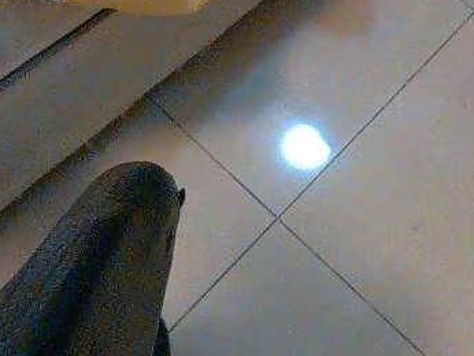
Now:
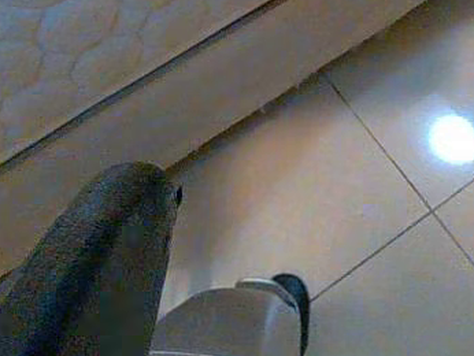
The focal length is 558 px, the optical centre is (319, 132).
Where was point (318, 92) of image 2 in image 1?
[147, 118]
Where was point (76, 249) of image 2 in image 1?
on the gripper
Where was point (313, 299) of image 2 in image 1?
[170, 330]
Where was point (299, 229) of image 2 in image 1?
hidden
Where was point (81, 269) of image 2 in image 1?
on the gripper
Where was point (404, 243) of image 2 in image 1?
[255, 255]
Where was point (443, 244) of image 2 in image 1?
[292, 249]
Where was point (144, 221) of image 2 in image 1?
on the gripper
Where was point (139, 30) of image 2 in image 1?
out of view
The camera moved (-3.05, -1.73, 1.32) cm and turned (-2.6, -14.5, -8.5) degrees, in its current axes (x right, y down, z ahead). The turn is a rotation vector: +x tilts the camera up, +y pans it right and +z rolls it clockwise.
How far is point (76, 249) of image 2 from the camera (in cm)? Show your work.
Match in image 1: it moves with the camera, so can't triangulate
Estimated depth: about 7.0 cm
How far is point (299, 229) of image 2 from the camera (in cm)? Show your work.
Match in image 1: hidden, so can't triangulate
Estimated depth: about 74.5 cm
